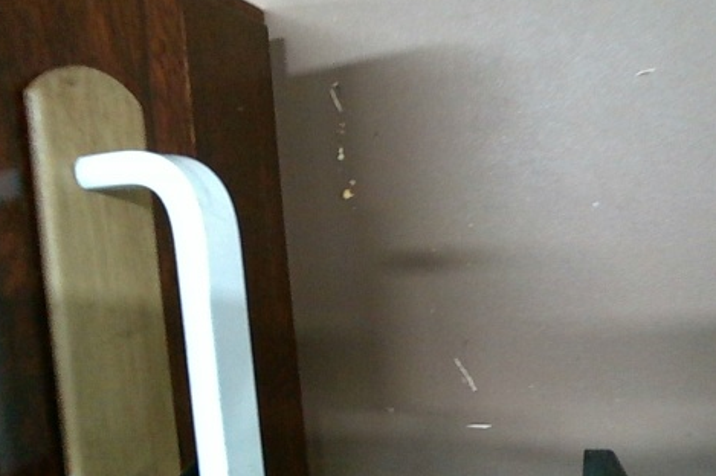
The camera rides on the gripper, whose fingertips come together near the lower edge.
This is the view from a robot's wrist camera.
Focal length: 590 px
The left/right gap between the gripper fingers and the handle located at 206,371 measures 41 mm left.
